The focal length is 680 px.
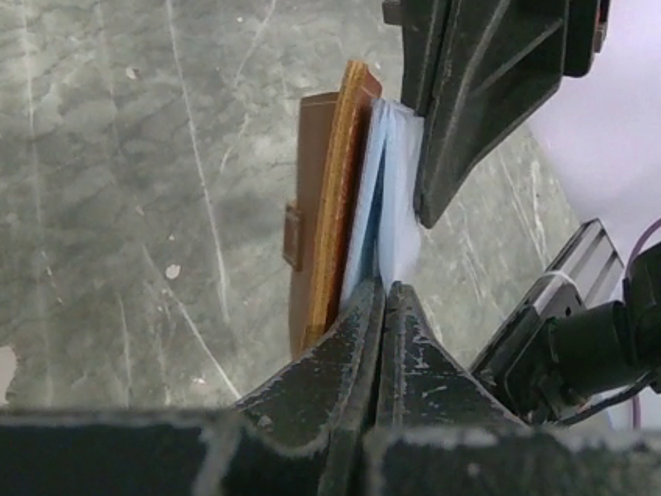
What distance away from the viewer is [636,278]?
45.7 cm

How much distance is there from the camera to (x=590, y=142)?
0.724m

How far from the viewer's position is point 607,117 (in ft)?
2.312

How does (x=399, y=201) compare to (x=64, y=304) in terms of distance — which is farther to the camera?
(x=64, y=304)

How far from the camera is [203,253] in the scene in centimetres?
30.7

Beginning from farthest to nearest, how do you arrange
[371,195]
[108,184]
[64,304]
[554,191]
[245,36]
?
[554,191] → [245,36] → [108,184] → [64,304] → [371,195]

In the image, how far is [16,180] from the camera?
25.7 centimetres

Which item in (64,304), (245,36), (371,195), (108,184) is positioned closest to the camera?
(371,195)

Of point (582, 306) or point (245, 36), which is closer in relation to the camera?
point (245, 36)

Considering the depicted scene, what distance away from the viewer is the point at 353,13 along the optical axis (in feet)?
1.630

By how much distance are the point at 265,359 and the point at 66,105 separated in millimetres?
135

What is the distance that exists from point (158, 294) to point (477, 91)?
15.9 cm

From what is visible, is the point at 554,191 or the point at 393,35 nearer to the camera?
the point at 393,35

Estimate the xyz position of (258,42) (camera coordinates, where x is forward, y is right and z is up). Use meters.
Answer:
(0.395, -0.041, 0.119)

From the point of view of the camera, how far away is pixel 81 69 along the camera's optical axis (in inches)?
11.70

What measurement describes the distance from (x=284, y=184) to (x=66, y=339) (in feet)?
0.490

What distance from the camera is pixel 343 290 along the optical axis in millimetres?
135

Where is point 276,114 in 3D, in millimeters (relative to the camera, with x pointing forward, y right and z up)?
(383, -29, 75)

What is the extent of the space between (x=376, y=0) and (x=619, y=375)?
345 millimetres

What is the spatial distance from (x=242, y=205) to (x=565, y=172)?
525 mm

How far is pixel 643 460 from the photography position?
0.031 m

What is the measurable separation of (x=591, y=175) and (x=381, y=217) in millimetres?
663

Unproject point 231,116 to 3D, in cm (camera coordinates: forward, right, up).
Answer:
(35.5, -5.0, 6.8)
